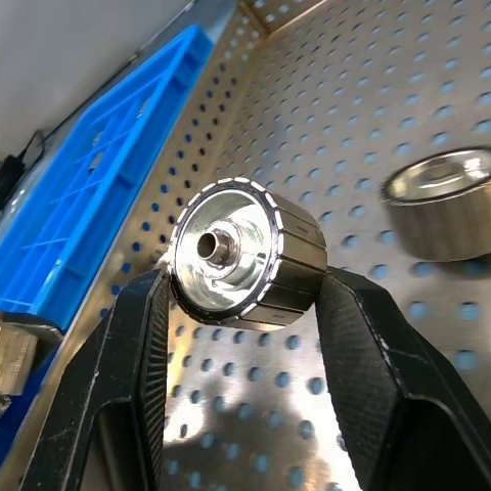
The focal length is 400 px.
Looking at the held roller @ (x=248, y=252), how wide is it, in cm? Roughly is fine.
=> About 4 cm
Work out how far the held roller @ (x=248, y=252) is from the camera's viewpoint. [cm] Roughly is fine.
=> About 10 cm
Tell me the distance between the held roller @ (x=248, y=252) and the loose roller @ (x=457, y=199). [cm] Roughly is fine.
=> About 6 cm
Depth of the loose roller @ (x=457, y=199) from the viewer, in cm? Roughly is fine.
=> About 11 cm
